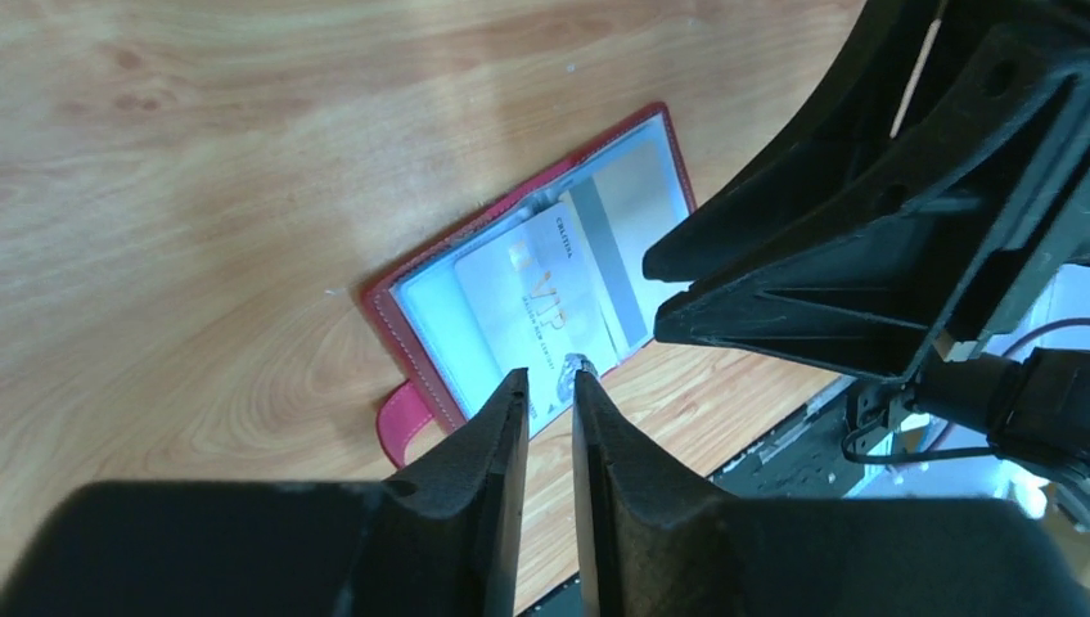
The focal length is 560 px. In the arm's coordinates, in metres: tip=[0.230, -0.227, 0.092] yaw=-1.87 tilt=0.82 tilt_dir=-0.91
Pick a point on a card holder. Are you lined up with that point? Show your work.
Card holder: at (607, 199)
Going straight down, the gripper lands at: (446, 318)
Offset right in the image ≈ 0.075 m
Offset up in the image ≈ 0.043 m
Image right, in the arm's axes = (cos(yaw), sin(yaw)) = (cos(-1.87), sin(-1.87)) = (-0.295, -0.956)
Image up, in the arm's axes = (-sin(yaw), cos(yaw)) = (0.956, -0.295)
Move = offset right × image right + offset up × image up = 0.075 × (-0.295, -0.956) + 0.043 × (0.956, -0.295) = (0.019, -0.084) m
Target = tip + move = (0.230, -0.227) + (0.019, -0.084) = (0.249, -0.311) m
Length of the move = √(0.019² + (-0.084)²) = 0.086 m
Lined up (within 0.02 m)? 0.086 ≥ 0.02, so no
